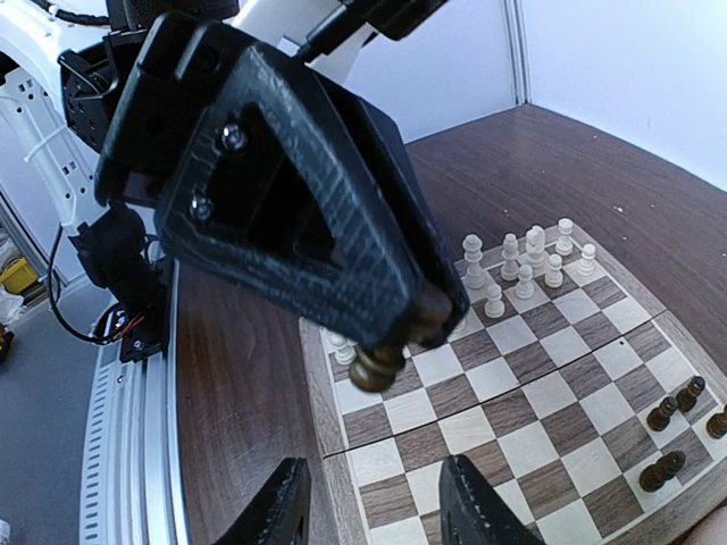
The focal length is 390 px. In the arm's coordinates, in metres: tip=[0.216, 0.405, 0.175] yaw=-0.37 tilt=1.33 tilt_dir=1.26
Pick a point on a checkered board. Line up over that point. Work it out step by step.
Checkered board: pixel (543, 392)
Spot straight below the gripper: below the image
Offset right in the image ≈ 0.084 m
Offset up in the image ≈ 0.093 m
Image right, in the arm's axes = (cos(yaw), sin(yaw)) = (cos(-0.37), sin(-0.37)) = (0.932, -0.362)
Image up, in the arm's axes = (-sin(yaw), cos(yaw)) = (0.362, 0.932)
Move = offset right × image right + offset up × image up = 0.084 × (0.932, -0.362) + 0.093 × (0.362, 0.932) = (0.112, 0.056) m
Target = tip + move = (0.216, 0.405) + (0.112, 0.056) = (0.328, 0.461) m
Length of the move = √(0.112² + 0.056²) = 0.125 m
Already lined up (within 0.02 m)? 0.125 ≥ 0.02, so no
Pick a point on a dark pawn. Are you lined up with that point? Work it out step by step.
Dark pawn: pixel (660, 417)
Spot straight below the gripper: below the image
Offset right in the image ≈ 0.153 m
Offset up in the image ≈ 0.045 m
Image right, in the arm's axes = (cos(yaw), sin(yaw)) = (cos(-0.37), sin(-0.37)) = (0.932, -0.362)
Image up, in the arm's axes = (-sin(yaw), cos(yaw)) = (0.362, 0.932)
Move = offset right × image right + offset up × image up = 0.153 × (0.932, -0.362) + 0.045 × (0.362, 0.932) = (0.159, -0.013) m
Target = tip + move = (0.216, 0.405) + (0.159, -0.013) = (0.375, 0.392) m
Length of the move = √(0.159² + (-0.013)²) = 0.160 m
Lined up (within 0.02 m)? 0.160 ≥ 0.02, so no
